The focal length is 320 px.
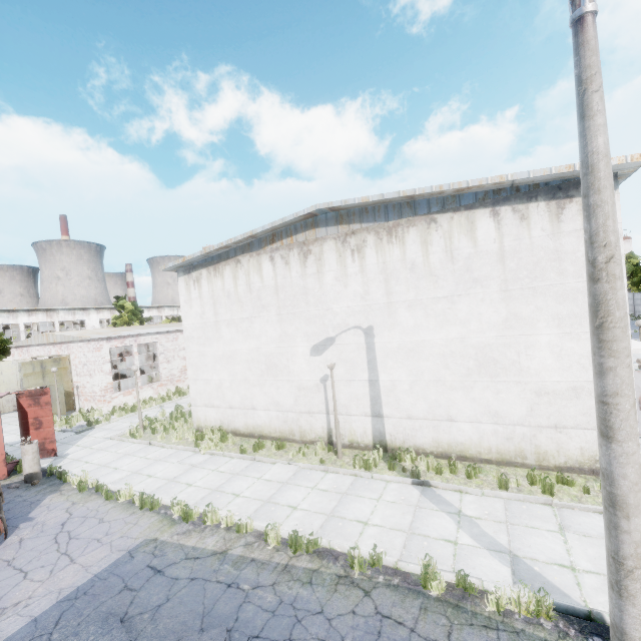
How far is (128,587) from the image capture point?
21.3ft

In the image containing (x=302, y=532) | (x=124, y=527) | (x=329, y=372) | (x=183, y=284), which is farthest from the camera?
(x=183, y=284)

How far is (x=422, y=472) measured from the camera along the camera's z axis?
9.83 m

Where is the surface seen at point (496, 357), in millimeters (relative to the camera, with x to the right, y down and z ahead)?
(5283, 1099, 9633)

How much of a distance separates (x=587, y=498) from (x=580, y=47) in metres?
9.27

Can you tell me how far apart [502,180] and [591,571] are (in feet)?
29.1

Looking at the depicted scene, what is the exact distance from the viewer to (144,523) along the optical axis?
8.62 meters

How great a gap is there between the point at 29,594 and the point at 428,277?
12352mm

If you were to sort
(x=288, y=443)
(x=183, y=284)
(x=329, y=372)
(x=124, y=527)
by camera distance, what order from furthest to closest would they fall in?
(x=183, y=284) > (x=288, y=443) > (x=329, y=372) > (x=124, y=527)

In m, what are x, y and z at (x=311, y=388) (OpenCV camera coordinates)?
(-0.33, 2.65, 12.58)

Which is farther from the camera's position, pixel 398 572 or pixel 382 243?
pixel 382 243

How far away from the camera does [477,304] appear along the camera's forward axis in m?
9.77

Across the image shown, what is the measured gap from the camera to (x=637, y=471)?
4.04 meters

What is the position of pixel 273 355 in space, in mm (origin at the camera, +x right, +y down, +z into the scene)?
(-1933, 1434, 13305)

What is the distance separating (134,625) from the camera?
18.5 ft

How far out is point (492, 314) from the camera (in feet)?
31.5

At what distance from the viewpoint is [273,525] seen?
730 cm

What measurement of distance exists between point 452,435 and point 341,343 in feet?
15.7

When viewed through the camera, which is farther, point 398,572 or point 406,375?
point 406,375

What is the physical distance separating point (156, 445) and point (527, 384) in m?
14.7

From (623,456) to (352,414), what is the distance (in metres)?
8.43

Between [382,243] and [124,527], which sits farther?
[382,243]

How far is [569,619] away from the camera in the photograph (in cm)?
500
